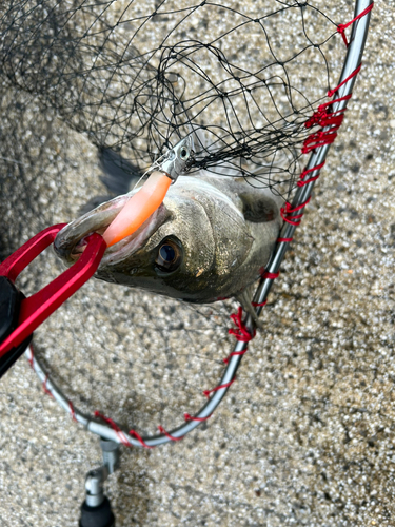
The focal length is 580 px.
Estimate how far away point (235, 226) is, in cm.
41.9
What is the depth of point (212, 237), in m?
0.388
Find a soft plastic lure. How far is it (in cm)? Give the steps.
Location: (150, 194)
Endpoints: (107, 246), (192, 140)
Apparent span = √((192 - 107)² + (246 - 140)²) = 136 px
Physical span ≈ 7.5 cm
Distance = focal length · physical span / apparent span = 580 · 7.5 / 136 = 32.0 cm
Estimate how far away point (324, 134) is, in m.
0.465
